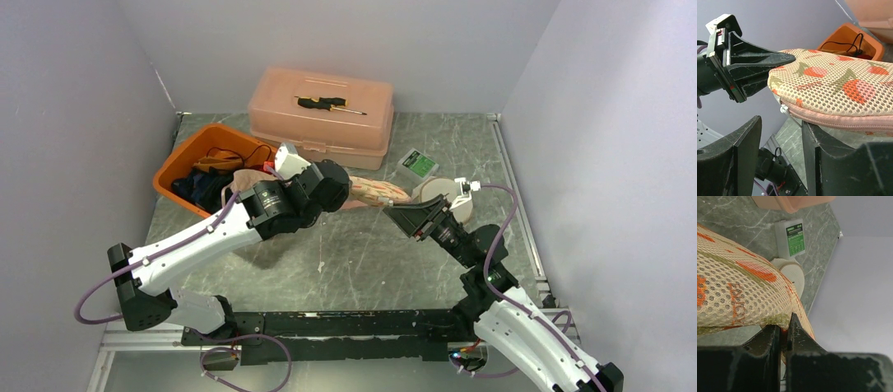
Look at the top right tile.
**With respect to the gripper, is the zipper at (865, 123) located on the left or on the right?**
right

